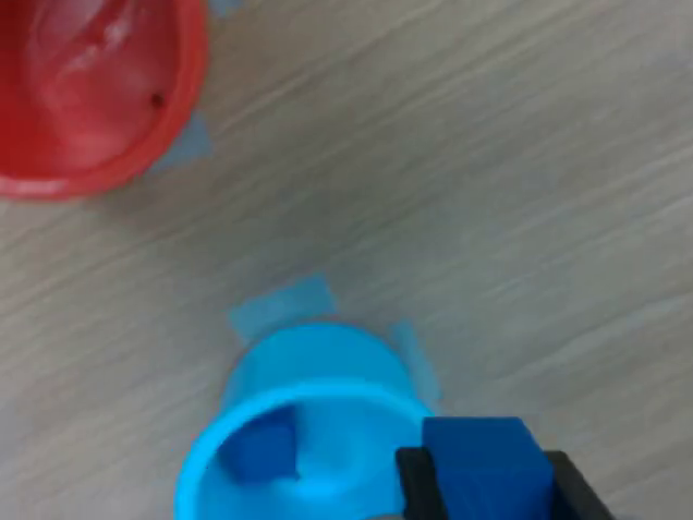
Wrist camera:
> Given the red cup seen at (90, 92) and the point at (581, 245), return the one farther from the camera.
The point at (581, 245), it's more distant.
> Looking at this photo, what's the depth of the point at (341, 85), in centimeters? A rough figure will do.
Depth: 26 centimeters.
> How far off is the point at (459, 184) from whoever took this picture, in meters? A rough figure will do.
About 0.27 meters from the camera.
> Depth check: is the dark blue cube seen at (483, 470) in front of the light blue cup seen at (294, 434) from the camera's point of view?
Yes.
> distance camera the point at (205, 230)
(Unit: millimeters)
The depth is 269 millimeters.
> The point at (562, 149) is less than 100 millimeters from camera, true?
No.
